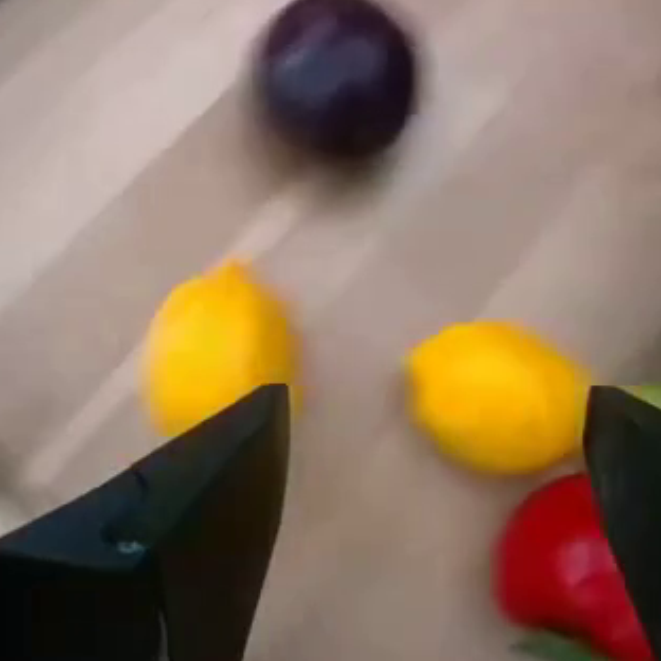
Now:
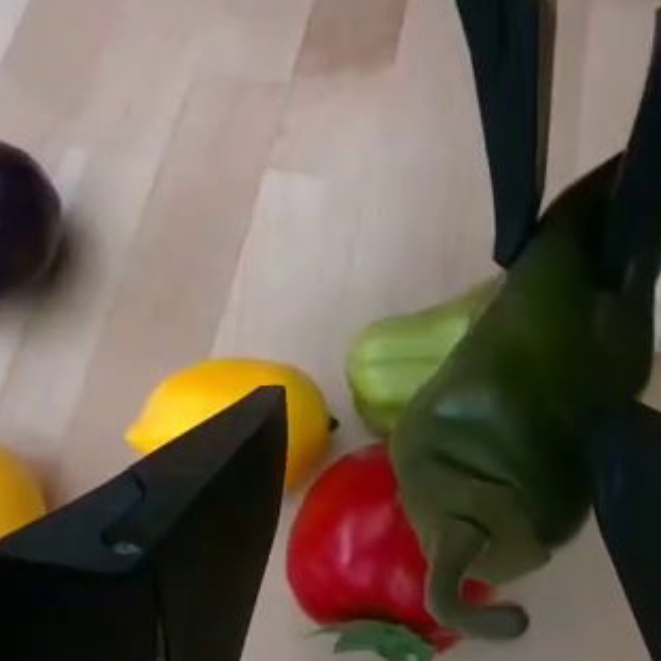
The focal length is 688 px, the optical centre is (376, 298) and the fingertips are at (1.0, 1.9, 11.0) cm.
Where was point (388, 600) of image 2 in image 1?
[605, 637]
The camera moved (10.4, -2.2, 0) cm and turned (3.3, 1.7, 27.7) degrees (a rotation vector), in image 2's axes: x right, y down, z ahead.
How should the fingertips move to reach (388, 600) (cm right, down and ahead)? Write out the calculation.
In image 1: (605, 637)
Lens distortion: small
Corrected for the turn = (605, 637) rotated by (-3.3, -1.7, -27.7) degrees = (730, 537)
Shift in x = 730 - 388 = 342 px
Pixels from centre = 730 - 376 = 354 px
Depth = (focal length × move right - pixels from centre × move ahead) / shift = (688 × 10.4 - 354 × 0) / 342 = (7155.2 - 0) / 342 = 7155.2 / 342 = 20.9 cm
Right of the camera = (x - centre x) × depth / focal length = (388 - 376) × 20.9 / 688 = 0.4 cm
Down from the camera = (y - centre y) × depth / focal length = (600 - 298) × 20.9 / 688 = 9.2 cm
From the fingertips = (right, down, depth) - fingertips = (0.4, 9.2, 20.9) - (1.0, 1.9, 11.0) = (-0.6, 7.3, 9.9) cm
Between the fingers? no
